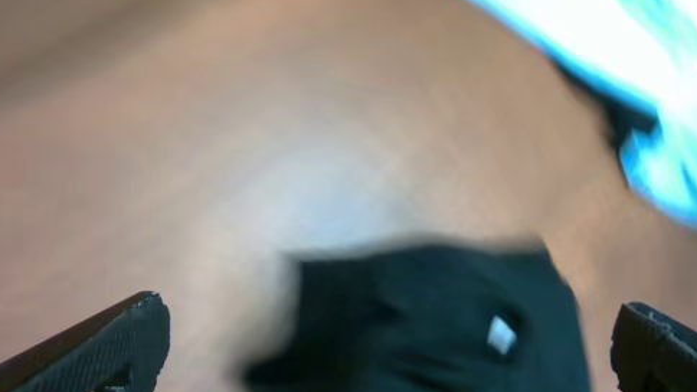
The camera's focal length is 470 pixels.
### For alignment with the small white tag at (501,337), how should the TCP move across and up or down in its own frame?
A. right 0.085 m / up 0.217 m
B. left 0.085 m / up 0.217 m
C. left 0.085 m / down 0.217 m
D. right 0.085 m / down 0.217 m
D.

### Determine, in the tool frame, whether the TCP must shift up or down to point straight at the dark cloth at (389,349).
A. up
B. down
B.

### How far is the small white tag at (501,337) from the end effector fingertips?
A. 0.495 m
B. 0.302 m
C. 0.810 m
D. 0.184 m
B.

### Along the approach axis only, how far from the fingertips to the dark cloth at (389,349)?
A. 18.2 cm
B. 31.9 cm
A.

